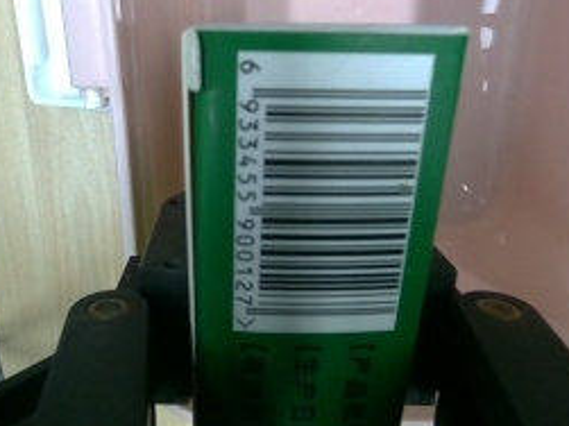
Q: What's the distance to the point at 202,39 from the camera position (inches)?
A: 2 inches
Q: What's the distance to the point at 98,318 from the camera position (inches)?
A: 3 inches
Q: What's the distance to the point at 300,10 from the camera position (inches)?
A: 8 inches
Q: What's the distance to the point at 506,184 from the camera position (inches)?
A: 10 inches
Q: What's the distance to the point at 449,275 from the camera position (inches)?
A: 3 inches
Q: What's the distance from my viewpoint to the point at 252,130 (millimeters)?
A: 60 millimeters
